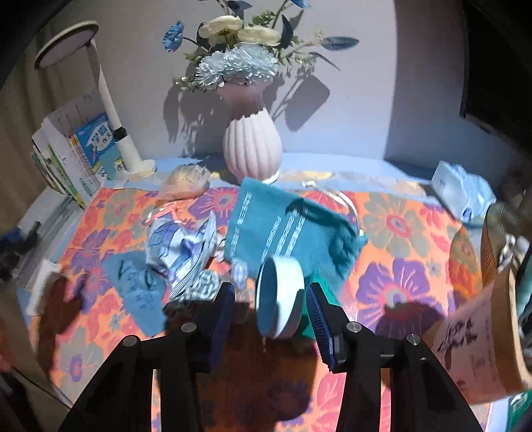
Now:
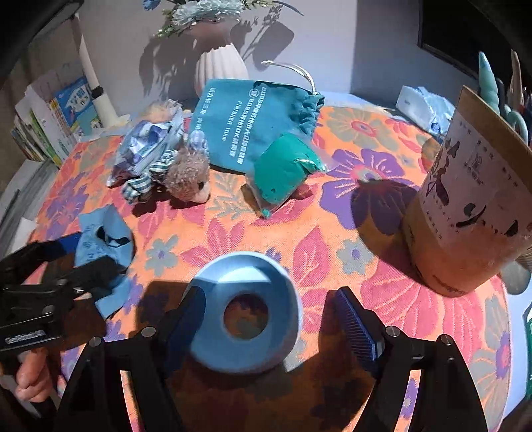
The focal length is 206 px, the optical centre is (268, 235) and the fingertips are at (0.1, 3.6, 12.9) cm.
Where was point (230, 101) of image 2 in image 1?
[268, 216]
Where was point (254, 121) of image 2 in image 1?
[293, 248]
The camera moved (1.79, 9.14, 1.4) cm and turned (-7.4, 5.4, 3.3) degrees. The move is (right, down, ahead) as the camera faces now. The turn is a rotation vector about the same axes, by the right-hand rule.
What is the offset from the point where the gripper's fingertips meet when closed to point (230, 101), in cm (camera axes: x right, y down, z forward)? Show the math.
Match in image 1: (268, 216)
Lens distortion: too large to triangulate
Depth ≈ 16.8 cm
Right of the camera ≈ -3.7 cm
Down from the camera ≈ -13.1 cm
From the fingertips = (right, down, depth) - fingertips = (-3.7, -13.1, 16.8) - (0.1, 3.6, 12.9) = (-3.8, -16.7, 3.9) cm
Would closing now pinch that exact spot? no
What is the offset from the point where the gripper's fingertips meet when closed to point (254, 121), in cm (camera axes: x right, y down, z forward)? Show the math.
Match in image 1: (293, 248)
Lens distortion: too large to triangulate
Depth ≈ 16.6 cm
Right of the camera ≈ -1.3 cm
Down from the camera ≈ -10.4 cm
From the fingertips = (right, down, depth) - fingertips = (-1.3, -10.4, 16.6) - (0.1, 3.6, 12.9) = (-1.4, -14.0, 3.7) cm
Would closing now pinch that exact spot? no
